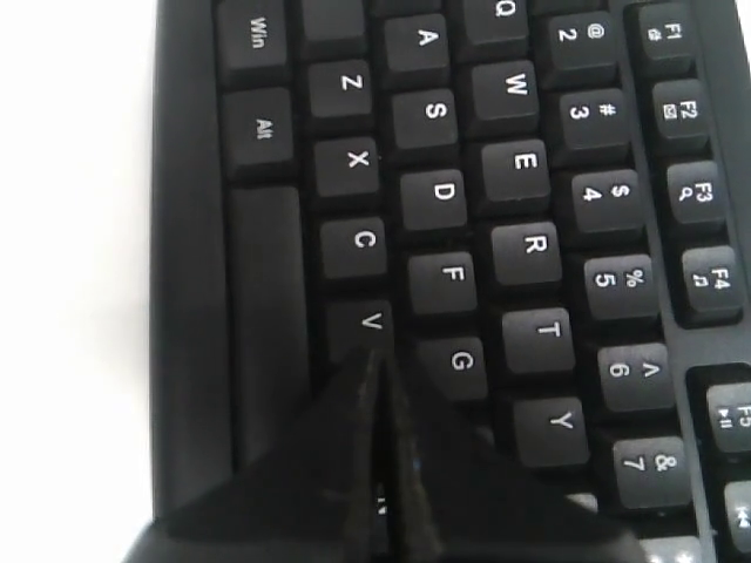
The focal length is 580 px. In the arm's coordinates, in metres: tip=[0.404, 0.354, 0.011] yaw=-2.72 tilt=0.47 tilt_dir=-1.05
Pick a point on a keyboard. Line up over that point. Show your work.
Keyboard: at (528, 176)
Where the gripper would land: (382, 416)
Gap right in the picture ≈ 0.031 m
Gap up in the picture ≈ 0.053 m
Picture right, in the arm's axes = (cos(yaw), sin(yaw)) = (cos(-2.72), sin(-2.72)) = (-0.912, -0.409)
Picture up, in the arm's axes = (-sin(yaw), cos(yaw)) = (0.409, -0.912)
Move = gap right × picture right + gap up × picture up = 0.031 × (-0.912, -0.409) + 0.053 × (0.409, -0.912) = (-0.007, -0.061) m
Target = tip + move = (0.404, 0.354) + (-0.007, -0.061) = (0.397, 0.293) m
Length of the move = √((-0.007)² + (-0.061)²) = 0.061 m
Lined up already (within 0.02 m)? 0.061 ≥ 0.02, so no
